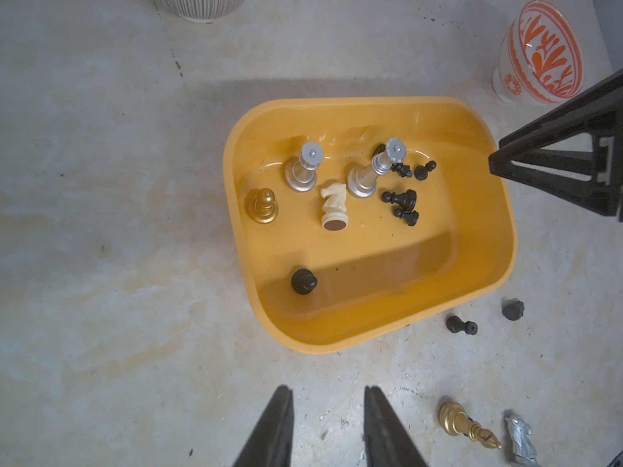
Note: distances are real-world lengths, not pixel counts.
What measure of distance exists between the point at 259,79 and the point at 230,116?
0.047m

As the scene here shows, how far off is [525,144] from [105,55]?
313mm

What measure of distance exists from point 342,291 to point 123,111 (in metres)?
0.226

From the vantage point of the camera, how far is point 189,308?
0.671ft

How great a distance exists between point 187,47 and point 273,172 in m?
0.124

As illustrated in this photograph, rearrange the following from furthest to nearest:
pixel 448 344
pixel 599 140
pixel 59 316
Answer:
pixel 448 344
pixel 59 316
pixel 599 140

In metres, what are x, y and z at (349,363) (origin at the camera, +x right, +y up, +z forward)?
(0.035, -0.112, 0.234)

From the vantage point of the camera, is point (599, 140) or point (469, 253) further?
point (469, 253)

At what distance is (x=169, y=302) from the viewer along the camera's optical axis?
0.201 m

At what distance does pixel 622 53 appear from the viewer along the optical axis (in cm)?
45.4

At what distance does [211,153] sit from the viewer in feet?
0.748

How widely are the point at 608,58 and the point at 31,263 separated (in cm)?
82.7

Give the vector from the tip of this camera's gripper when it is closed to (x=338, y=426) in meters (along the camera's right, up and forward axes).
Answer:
(0.021, -0.104, 0.129)

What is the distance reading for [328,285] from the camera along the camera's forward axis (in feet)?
0.776

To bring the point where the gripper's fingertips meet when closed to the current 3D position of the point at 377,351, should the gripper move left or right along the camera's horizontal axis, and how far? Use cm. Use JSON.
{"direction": "right", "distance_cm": 6.1}

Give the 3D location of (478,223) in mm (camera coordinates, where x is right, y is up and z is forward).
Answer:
(170, 9, 261)

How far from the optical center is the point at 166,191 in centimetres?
21.3

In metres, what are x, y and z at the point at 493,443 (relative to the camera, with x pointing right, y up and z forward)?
(0.154, -0.167, 0.209)

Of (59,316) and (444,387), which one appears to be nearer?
(59,316)

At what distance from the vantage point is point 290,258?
0.230 metres

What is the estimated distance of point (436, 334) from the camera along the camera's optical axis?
26.6 centimetres

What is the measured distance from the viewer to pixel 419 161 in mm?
288

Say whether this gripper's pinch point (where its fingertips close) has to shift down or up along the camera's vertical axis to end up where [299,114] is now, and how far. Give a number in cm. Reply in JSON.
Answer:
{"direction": "up", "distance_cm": 13.4}

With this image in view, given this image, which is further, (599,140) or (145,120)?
(145,120)

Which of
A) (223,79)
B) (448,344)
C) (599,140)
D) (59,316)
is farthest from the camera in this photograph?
(448,344)

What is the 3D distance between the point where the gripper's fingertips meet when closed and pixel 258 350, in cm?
13.5

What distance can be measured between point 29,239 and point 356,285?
0.246 m
